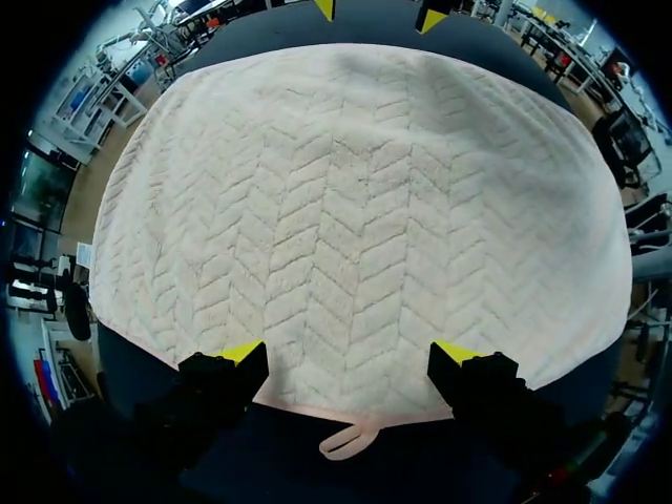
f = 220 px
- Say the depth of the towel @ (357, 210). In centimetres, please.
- Close to 12.5 cm.
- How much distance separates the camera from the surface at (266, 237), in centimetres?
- It's roughly 12.6 cm from the lens.
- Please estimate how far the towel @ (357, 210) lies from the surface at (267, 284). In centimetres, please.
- Looks like 6.7 cm.
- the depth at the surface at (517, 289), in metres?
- I'd say 0.112 m.
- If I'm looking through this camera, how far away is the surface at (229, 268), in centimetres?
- It's roughly 12.4 cm from the lens.
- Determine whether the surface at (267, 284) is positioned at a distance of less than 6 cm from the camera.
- no
